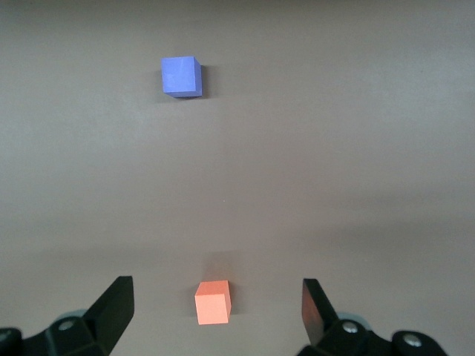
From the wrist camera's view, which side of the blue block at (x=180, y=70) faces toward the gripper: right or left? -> right
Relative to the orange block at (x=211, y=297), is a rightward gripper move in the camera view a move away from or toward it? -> away from
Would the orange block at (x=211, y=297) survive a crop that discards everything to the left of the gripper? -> no
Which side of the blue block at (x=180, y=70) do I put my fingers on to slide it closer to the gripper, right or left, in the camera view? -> left
